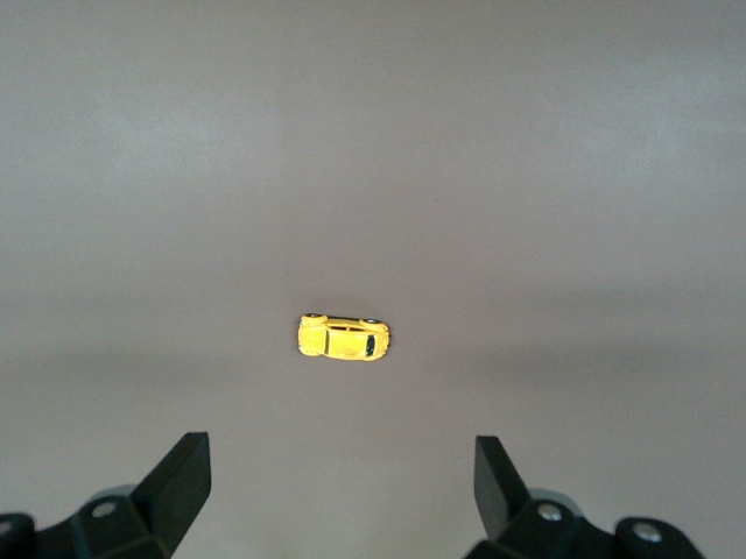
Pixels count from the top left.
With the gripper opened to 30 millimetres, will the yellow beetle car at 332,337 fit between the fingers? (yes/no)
No.

